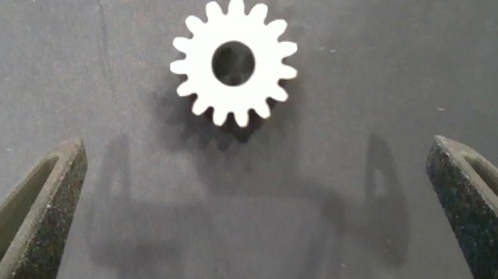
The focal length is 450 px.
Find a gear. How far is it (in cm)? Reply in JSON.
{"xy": [235, 34], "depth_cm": 15.1}
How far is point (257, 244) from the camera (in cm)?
18.6
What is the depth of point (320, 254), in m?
0.185
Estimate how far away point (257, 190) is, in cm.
18.2
